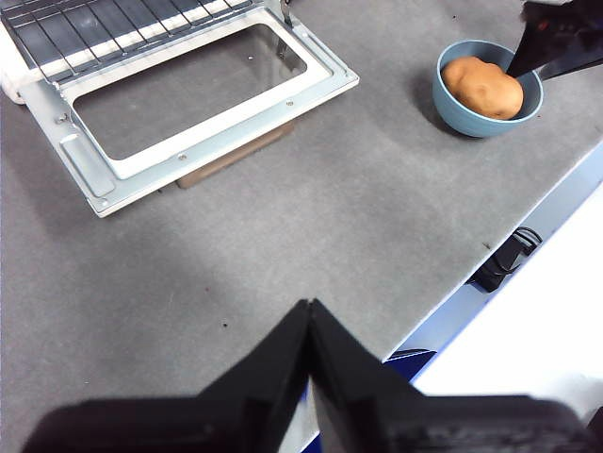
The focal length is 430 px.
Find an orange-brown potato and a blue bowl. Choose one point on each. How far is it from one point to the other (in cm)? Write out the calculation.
Orange-brown potato: pixel (478, 84), depth ≈ 45.6 cm
Blue bowl: pixel (469, 123), depth ≈ 45.6 cm
Gap in the image plane ≈ 4.2 cm
Depth gap = 45.6 − 45.6 = 0.0 cm
Straight-line distance = √(gap in the image plane² + depth gap²) = √(4.2² + 0.0²) = 4.2 cm
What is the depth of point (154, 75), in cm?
47.7
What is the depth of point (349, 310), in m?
0.389
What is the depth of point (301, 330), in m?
0.107
